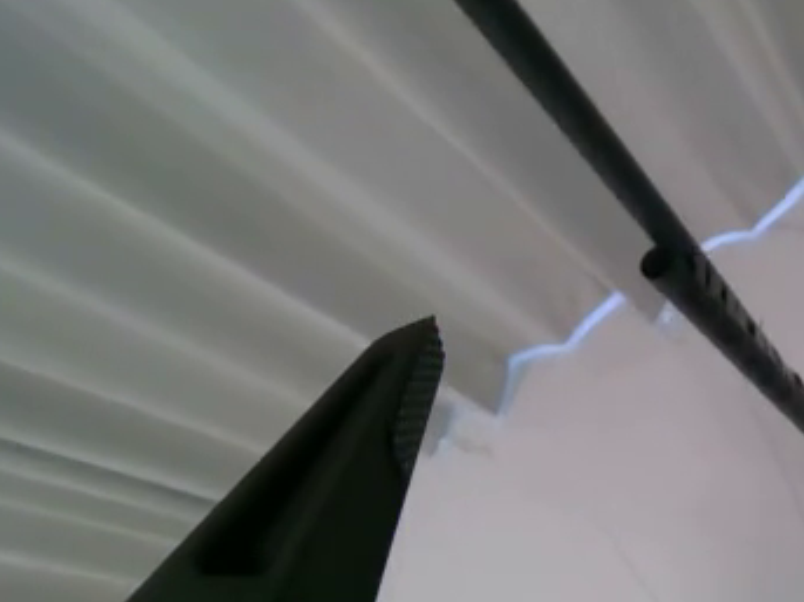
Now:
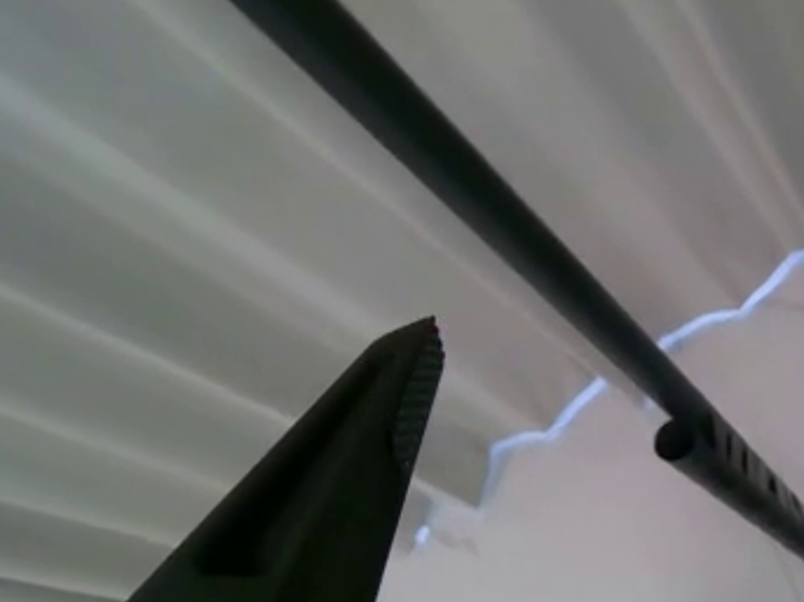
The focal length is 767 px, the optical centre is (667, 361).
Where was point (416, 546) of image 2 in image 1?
[436, 452]
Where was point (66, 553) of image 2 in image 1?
[117, 436]
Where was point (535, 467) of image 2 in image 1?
[551, 378]
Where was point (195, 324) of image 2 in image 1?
[236, 217]
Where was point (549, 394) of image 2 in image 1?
[567, 307]
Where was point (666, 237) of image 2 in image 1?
[682, 154]
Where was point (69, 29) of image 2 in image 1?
out of view
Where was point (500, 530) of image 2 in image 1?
[517, 436]
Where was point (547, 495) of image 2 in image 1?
[562, 404]
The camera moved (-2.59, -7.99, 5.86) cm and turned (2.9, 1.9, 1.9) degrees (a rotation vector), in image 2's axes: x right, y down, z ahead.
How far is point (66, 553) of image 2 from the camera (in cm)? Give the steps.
Same point in image 1: (117, 436)
Lens distortion: too large to triangulate
Estimated depth ≈ 118.6 cm
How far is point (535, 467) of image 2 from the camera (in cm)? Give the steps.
Same point in image 1: (551, 378)
Lens distortion: small
Without the rotation = (551, 378) rotated by (-2.9, -1.9, -1.9) degrees = (526, 421)
Disparity in y = 421 - 467 = -46 px
Pixels from centre = 421 - 361 = 60 px
Depth = (focal length * move down - pixels from centre * move ahead) / disparity = (767 * (-7.99) - 60 * 5.86) / (-46) = (-6128.33 - 351.6) / (-46) = -6479.93 / (-46) = 140.9 cm
